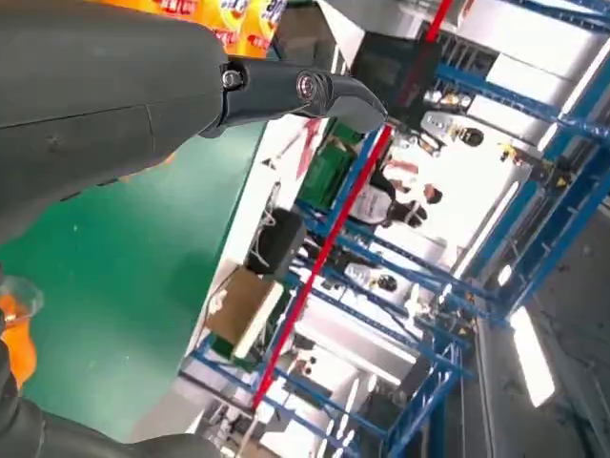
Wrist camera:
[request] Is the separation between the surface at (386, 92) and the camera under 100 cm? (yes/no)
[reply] No
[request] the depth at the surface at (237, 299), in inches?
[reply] Approximately 45.7 in
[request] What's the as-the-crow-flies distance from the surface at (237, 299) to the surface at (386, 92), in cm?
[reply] Approximately 113.8 cm
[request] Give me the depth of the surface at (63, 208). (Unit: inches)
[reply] Approximately 17.1 in
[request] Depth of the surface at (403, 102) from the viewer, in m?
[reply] Approximately 1.744 m
